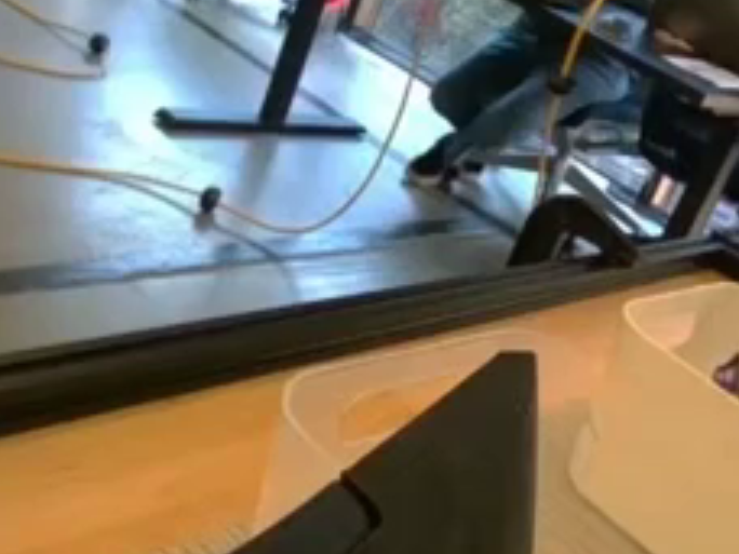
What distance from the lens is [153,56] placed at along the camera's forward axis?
347.8 centimetres

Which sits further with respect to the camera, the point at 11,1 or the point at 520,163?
the point at 11,1

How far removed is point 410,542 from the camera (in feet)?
0.218

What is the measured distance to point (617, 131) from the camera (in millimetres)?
2709

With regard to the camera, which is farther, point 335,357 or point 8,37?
point 8,37

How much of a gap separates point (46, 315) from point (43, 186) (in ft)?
1.771

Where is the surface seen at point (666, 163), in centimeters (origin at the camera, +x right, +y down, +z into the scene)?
(72.1, -27.4, 246.5)

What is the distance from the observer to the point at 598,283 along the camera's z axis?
651 mm

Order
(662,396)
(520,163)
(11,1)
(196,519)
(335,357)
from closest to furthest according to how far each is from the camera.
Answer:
1. (196,519)
2. (662,396)
3. (335,357)
4. (520,163)
5. (11,1)

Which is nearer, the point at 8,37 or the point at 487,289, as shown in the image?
the point at 487,289

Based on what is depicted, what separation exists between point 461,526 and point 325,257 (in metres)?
2.577

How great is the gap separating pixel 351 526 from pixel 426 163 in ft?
10.315

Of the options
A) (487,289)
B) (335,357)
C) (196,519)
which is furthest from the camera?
(487,289)

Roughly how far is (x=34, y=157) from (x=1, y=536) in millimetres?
2412

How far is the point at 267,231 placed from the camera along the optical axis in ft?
8.812

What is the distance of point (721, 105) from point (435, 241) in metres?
1.058

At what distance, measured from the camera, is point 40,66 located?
3099 mm

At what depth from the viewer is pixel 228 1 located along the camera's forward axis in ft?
13.808

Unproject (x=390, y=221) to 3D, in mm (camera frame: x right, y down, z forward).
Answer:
(68, -155, 2942)

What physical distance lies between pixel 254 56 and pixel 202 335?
11.489 feet

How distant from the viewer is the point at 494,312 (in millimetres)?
575

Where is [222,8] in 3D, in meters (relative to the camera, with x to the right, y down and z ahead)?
(-0.552, -1.040, 4.130)

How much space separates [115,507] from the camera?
36.5 centimetres
